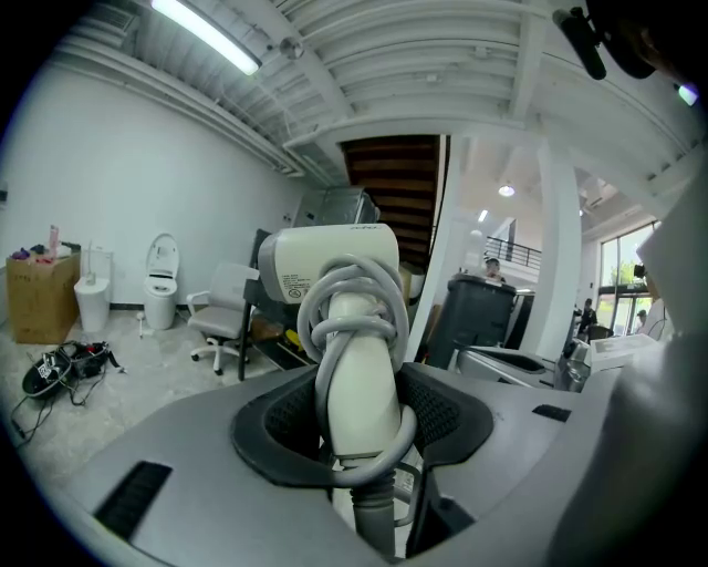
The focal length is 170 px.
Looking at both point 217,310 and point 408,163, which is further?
point 408,163

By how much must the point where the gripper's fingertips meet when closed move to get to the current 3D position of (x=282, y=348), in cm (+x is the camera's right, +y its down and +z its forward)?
(-61.2, 47.8, 112.0)

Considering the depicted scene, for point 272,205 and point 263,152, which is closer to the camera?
point 263,152

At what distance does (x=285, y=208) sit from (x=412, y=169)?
86.40 inches

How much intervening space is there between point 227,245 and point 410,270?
8.175ft

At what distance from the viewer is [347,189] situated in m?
1.62

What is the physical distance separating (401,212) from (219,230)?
2.62m

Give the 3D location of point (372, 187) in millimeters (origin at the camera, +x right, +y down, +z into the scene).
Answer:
(202, -1329, 2163)

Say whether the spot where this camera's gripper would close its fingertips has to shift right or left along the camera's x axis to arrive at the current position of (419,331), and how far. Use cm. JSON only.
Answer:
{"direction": "right", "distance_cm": 47.5}

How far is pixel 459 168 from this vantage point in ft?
3.81

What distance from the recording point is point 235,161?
5.572 ft

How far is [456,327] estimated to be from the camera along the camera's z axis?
120.6 cm

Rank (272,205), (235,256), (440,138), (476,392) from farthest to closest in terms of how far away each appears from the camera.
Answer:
(272,205), (235,256), (440,138), (476,392)

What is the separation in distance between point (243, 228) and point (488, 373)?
2.87 metres

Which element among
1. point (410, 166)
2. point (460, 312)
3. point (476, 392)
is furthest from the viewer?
point (410, 166)

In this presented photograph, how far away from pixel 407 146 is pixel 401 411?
7.358 feet

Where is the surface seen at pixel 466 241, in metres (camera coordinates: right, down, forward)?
(1.502, -0.560, 2.056)

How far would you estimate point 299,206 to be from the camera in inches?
117.70

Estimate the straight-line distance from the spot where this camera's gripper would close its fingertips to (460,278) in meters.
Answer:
1.41

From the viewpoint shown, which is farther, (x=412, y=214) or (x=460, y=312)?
(x=412, y=214)

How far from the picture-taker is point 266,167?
2.15m

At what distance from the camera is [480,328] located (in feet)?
3.68

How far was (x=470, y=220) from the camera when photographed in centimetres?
204.6

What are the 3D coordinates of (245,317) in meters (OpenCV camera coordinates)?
(-0.831, 0.258, 1.087)

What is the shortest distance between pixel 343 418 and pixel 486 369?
0.474ft

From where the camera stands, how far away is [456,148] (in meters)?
1.16

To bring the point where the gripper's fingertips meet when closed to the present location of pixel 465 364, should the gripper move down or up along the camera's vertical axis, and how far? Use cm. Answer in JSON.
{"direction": "down", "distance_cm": 4.0}
